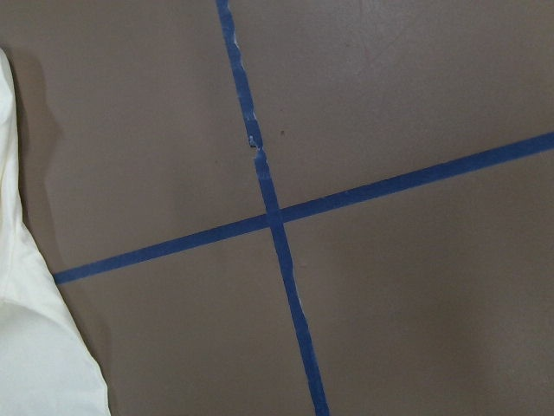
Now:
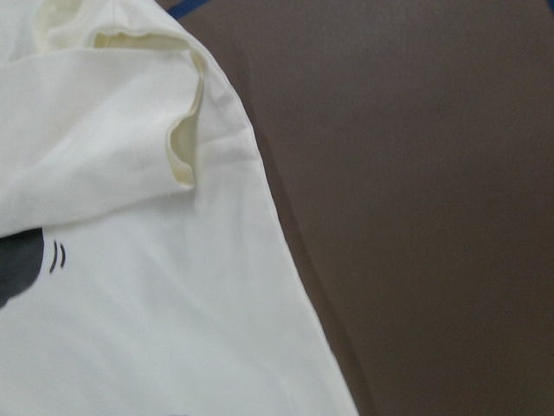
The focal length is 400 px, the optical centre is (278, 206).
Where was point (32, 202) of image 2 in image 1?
out of view
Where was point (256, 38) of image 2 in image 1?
[118, 322]
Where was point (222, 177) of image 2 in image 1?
out of view
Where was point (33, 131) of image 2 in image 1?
out of view
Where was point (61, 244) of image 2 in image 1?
out of view
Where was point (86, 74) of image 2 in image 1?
out of view
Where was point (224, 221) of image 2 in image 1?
out of view
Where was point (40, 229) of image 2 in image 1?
out of view
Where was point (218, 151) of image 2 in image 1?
[81, 404]
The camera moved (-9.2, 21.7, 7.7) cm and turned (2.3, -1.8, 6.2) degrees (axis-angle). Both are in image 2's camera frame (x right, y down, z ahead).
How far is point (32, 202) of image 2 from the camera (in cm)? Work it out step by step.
Match in image 1: out of view, so can't triangulate
Depth ≈ 27.3 cm
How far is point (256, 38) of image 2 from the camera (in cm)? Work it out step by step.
Match in image 1: (118, 322)
Lens distortion: small
Corrected for the turn = (118, 322) rotated by (-2.3, 1.8, -6.2) degrees = (145, 354)
Disparity in y = 354 - 38 = 316 px
Pixels from centre = 354 - 206 = 148 px
Depth = (focal length × move down - pixels from centre × move ahead) / disparity = (400 × 21.7 - 148 × 7.7) / 316 = (8680 - 1139.6) / 316 = 7540.4 / 316 = 23.9 cm
